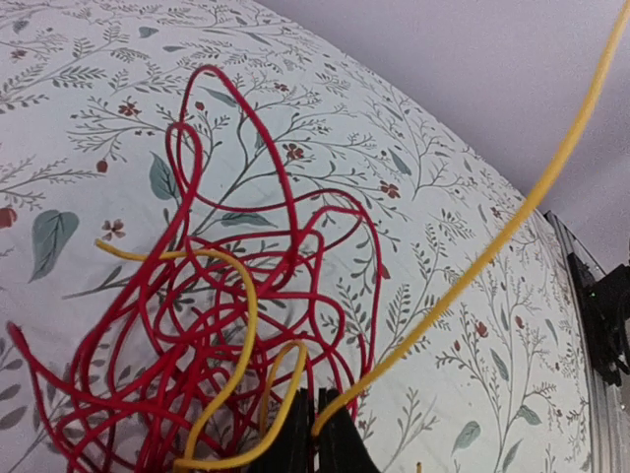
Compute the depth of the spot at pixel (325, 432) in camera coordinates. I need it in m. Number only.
0.069
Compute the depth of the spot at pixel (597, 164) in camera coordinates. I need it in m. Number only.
0.399
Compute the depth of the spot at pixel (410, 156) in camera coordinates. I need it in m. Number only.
0.296
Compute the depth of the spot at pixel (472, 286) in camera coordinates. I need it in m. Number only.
0.212
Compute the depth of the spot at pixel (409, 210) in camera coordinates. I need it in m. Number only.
0.232
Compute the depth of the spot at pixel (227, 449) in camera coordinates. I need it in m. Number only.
0.090
